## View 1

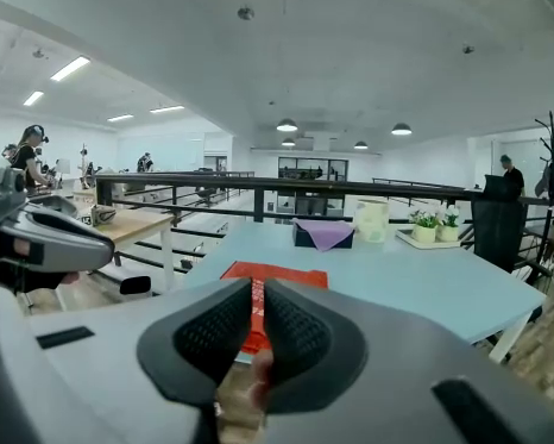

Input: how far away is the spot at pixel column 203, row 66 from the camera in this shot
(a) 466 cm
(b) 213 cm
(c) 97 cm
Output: b
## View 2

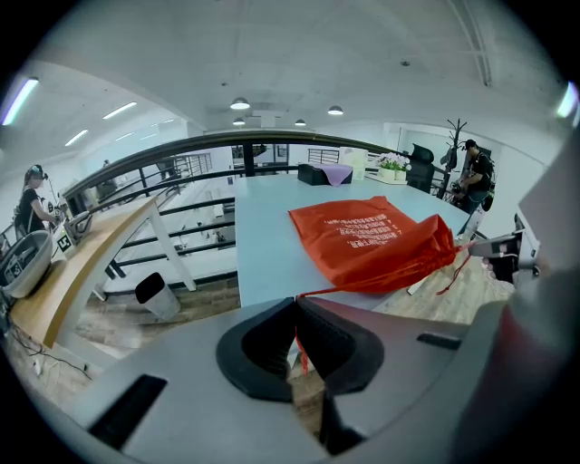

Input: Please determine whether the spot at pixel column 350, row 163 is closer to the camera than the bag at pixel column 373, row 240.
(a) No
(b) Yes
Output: a
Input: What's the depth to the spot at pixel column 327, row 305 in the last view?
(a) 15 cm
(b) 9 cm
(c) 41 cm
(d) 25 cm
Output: b
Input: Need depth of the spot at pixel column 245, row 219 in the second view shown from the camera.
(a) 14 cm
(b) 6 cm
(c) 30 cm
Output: c
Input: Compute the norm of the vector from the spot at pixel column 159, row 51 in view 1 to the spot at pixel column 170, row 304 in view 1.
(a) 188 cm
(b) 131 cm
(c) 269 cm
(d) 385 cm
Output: c
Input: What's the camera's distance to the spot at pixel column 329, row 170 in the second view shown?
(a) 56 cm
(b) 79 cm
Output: a
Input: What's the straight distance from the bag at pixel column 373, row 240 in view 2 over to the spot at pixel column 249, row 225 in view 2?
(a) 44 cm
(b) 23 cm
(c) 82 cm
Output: b
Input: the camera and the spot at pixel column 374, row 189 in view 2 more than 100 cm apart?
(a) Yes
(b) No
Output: b
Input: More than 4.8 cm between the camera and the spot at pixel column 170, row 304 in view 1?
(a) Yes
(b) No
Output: a
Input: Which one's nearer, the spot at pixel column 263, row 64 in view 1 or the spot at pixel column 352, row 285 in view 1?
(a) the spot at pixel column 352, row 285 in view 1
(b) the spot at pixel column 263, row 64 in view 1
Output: a
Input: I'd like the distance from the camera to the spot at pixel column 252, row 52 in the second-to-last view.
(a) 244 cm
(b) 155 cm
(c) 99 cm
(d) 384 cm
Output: a
